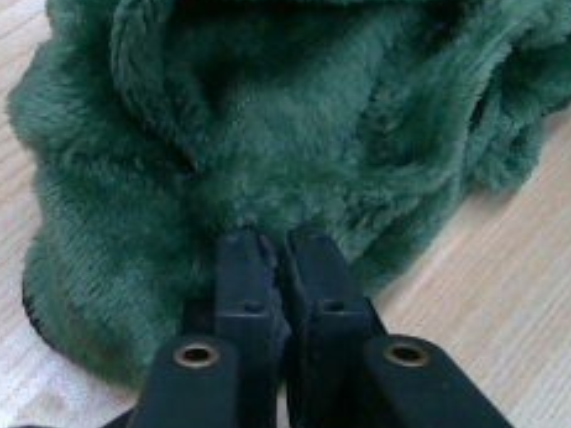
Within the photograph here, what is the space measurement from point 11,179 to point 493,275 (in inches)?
5.40

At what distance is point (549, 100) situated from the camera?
0.16 m

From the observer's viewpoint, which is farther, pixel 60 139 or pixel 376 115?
pixel 376 115

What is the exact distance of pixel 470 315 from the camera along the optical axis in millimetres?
153

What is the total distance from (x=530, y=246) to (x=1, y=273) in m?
0.15

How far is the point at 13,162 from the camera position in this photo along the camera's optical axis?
0.459 ft

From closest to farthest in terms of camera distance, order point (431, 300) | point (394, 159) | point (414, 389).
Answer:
point (414, 389), point (394, 159), point (431, 300)

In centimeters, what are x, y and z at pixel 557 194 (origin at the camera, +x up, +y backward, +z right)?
(0.6, -17.7, 8.2)

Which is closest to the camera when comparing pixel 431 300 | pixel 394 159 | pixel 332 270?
pixel 332 270

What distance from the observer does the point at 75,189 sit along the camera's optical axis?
0.294 feet

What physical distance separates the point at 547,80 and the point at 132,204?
0.392 ft

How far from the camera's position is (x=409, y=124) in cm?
12.1

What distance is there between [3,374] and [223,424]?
0.09 metres

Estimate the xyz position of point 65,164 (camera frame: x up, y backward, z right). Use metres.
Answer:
(0.009, -0.090, -0.038)

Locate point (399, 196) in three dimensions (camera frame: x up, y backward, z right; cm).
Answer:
(0.3, -10.3, 2.1)

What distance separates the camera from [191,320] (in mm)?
84

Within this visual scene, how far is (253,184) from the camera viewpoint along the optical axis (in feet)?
0.31

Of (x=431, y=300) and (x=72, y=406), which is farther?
(x=431, y=300)

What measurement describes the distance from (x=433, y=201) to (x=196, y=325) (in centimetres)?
5.6

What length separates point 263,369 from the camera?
0.07m

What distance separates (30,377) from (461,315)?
113mm

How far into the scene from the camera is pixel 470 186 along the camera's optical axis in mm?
170

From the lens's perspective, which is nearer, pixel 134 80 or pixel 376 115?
pixel 134 80
